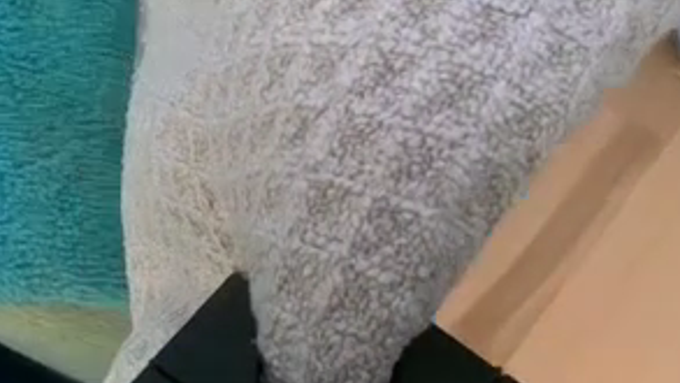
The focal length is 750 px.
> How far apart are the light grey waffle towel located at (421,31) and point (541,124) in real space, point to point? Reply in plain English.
Somewhere around 0.016m.
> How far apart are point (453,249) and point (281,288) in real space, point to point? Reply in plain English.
Somewhere around 0.018m.
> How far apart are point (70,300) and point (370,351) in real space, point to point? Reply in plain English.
Somewhere around 0.112m.
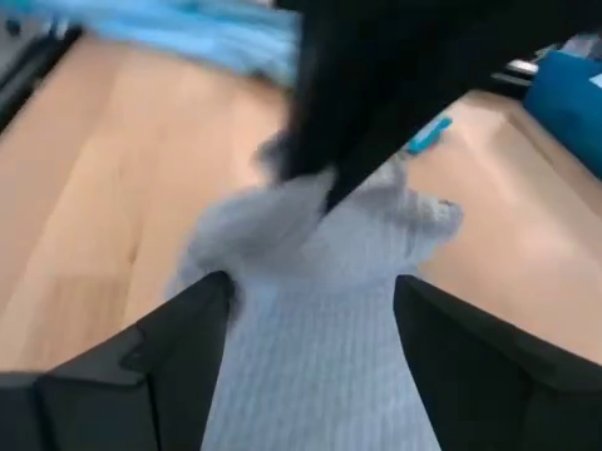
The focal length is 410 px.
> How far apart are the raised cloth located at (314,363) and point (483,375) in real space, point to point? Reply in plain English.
Somewhere around 0.121m.
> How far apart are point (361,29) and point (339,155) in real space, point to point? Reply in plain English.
Somewhere around 0.030m.
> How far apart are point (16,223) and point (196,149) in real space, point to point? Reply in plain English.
Somewhere around 0.120m.
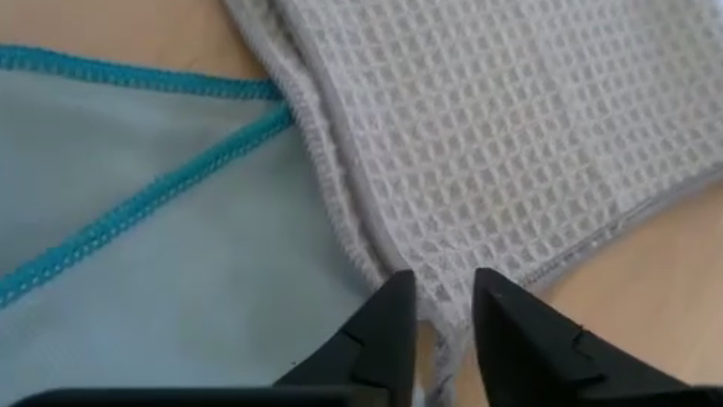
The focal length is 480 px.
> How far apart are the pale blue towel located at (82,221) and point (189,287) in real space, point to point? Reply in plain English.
Somewhere around 0.034m.
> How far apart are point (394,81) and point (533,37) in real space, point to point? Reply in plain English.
Somewhere around 0.060m.
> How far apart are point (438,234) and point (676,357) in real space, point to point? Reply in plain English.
Somewhere around 0.107m.
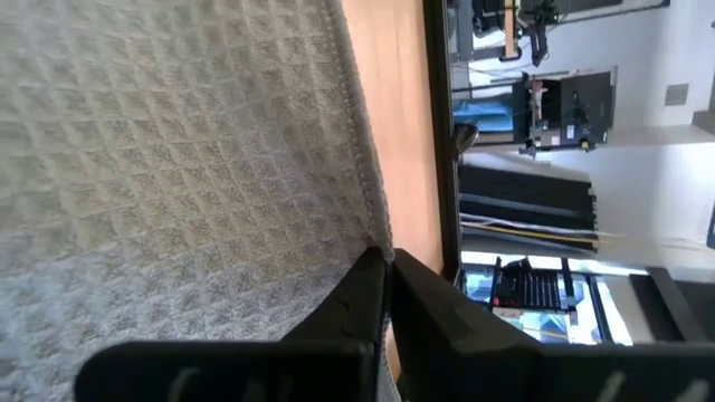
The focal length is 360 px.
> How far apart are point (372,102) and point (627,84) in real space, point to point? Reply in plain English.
Somewhere around 3.898m.
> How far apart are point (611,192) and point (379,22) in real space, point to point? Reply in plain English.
Somewhere around 4.517m.
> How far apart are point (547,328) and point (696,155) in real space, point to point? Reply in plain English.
Somewhere around 2.889m.
